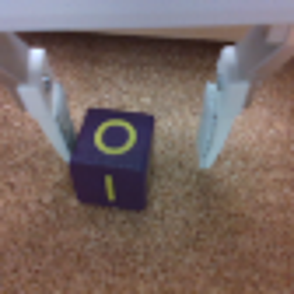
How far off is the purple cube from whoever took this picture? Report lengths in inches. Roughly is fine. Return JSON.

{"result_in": 6}

